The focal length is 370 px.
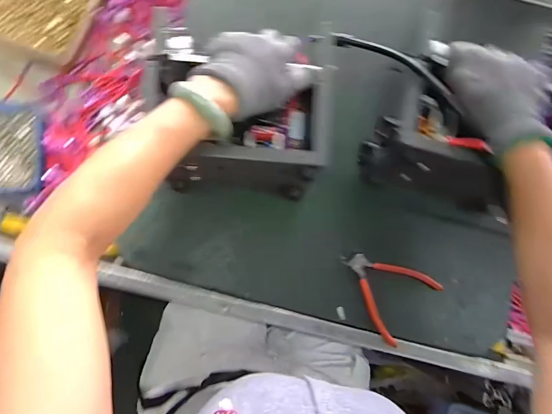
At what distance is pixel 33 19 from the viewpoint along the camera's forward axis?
62.1 cm

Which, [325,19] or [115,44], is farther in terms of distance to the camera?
[325,19]

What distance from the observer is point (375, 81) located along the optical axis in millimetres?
652

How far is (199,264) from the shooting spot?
1.727 feet

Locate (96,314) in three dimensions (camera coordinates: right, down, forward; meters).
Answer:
(-0.137, 0.082, 0.277)

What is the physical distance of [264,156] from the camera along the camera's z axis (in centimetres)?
44.6

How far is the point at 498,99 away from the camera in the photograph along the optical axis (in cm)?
41.6

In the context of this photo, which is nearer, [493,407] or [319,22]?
[493,407]

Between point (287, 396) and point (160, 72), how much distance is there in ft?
1.193

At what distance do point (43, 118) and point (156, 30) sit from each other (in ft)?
0.979

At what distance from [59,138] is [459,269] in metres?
0.681

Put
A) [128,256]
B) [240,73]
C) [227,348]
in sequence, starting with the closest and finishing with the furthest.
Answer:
[240,73] → [128,256] → [227,348]

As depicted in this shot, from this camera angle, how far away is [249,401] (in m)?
0.299

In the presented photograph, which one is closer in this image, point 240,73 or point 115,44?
point 240,73

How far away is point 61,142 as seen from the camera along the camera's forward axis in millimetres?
610

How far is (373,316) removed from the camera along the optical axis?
0.539 meters

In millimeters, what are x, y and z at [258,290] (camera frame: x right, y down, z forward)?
(-27, 123, 551)

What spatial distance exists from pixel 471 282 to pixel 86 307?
1.774 ft

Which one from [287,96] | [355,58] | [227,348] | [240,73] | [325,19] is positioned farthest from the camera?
[325,19]

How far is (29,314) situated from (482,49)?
50.1 centimetres

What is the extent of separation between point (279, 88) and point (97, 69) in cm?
41.9

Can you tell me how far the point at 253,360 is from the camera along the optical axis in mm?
581

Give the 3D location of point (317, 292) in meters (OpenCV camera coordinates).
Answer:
(0.060, 0.126, 0.554)
